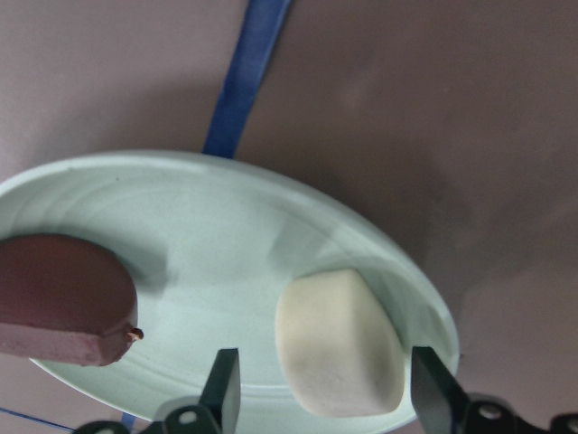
Figure out whether the spot at pixel [556, 352] or the spot at pixel [381, 275] is nearer the camera. Answer: the spot at pixel [381, 275]
Along the viewing direction, how far away is the spot at pixel [297, 306] in centimetres? Answer: about 16.0 centimetres
How far back from the lens is the spot at pixel [209, 100] in centimetres? Answer: about 12.7 centimetres
